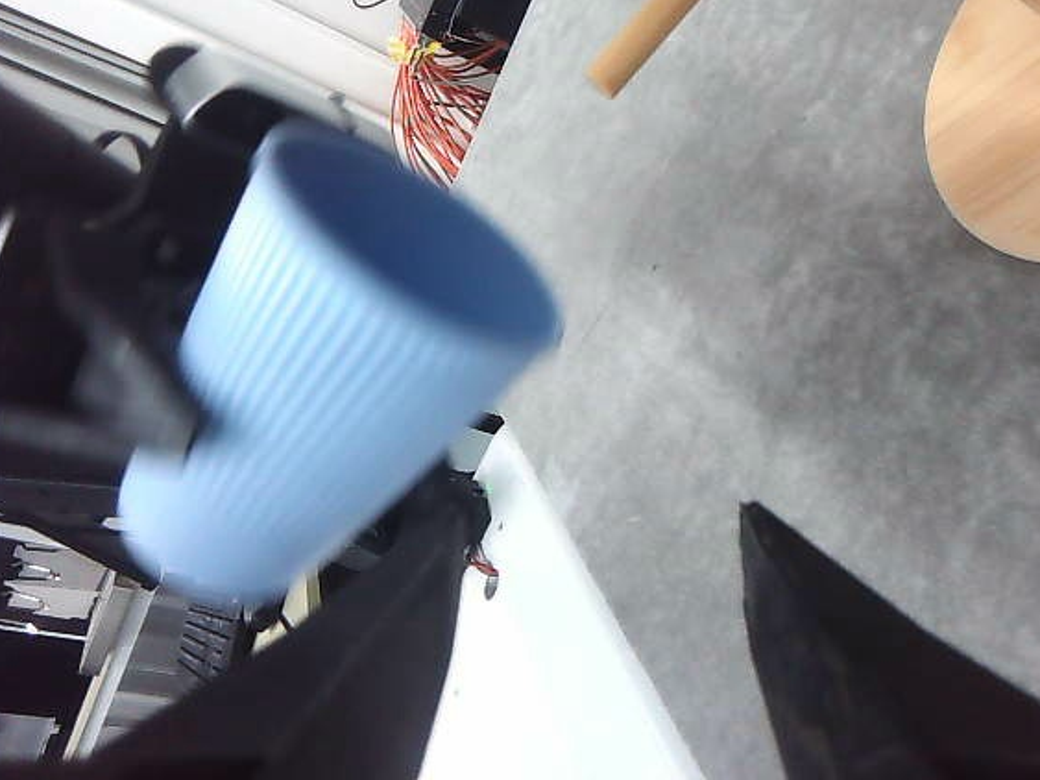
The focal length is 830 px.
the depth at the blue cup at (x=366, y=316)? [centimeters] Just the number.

16.0

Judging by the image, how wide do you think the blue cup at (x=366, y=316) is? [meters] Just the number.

0.062

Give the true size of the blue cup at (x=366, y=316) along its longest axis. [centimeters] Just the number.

11.4

